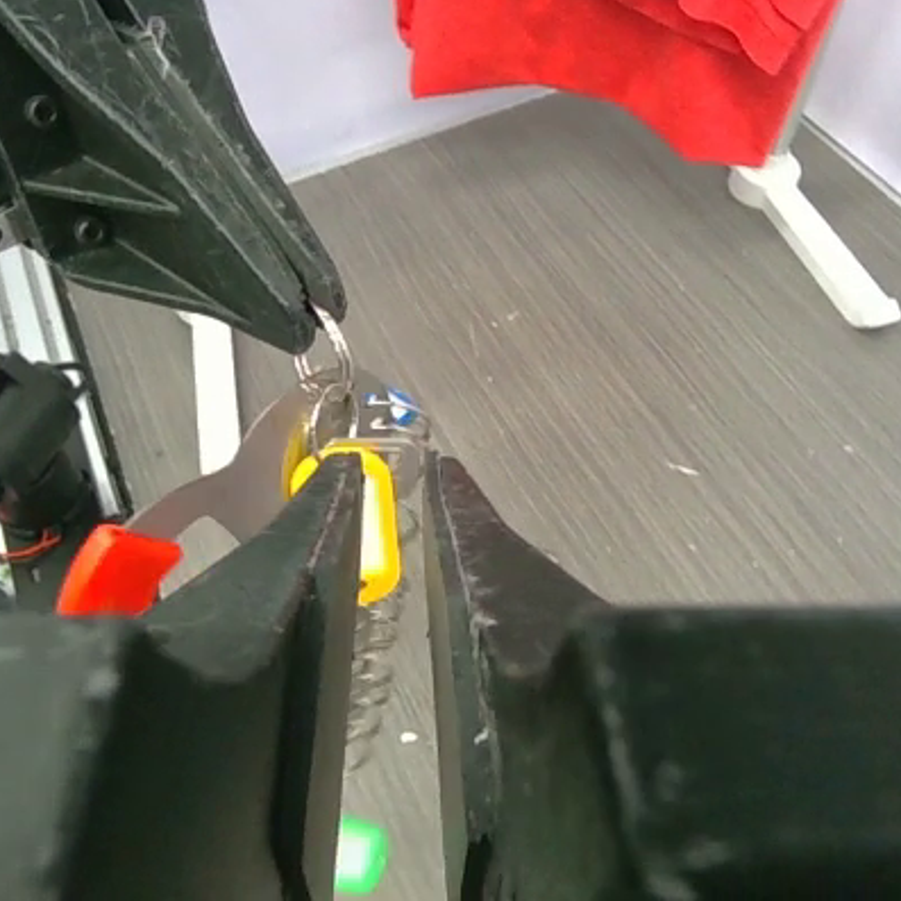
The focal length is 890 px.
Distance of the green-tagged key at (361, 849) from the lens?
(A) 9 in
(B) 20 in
(B) 20 in
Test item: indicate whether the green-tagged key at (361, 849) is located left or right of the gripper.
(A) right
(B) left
(B) left
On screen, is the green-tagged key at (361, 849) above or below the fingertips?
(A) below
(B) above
(A) below
